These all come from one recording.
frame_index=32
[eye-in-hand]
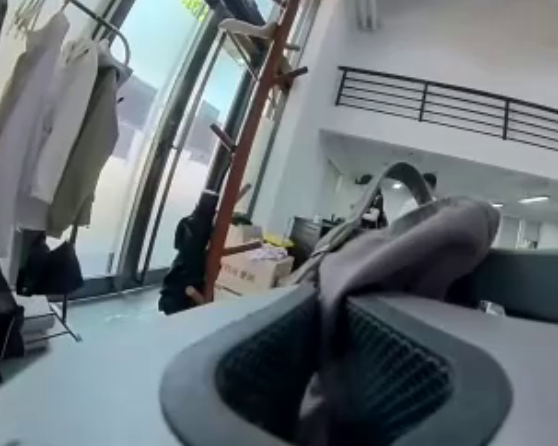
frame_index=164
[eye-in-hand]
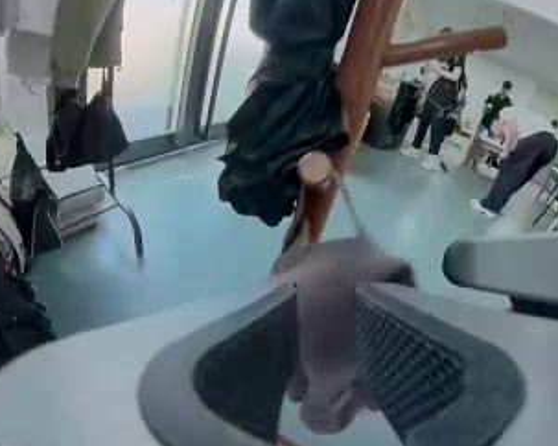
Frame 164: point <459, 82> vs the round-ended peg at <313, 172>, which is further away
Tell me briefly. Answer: Point <459, 82>, by depth.
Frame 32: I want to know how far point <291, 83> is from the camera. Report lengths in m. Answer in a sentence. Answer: I'd say 3.37 meters.
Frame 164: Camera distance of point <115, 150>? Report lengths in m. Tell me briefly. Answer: Roughly 0.88 meters from the viewpoint.
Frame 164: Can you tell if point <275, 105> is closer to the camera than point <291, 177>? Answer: yes
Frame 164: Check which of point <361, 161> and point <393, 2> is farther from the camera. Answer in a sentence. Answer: Point <361, 161> is the more distant one.
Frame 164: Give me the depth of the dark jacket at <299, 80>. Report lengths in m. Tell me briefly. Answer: Estimated at 0.17 meters.
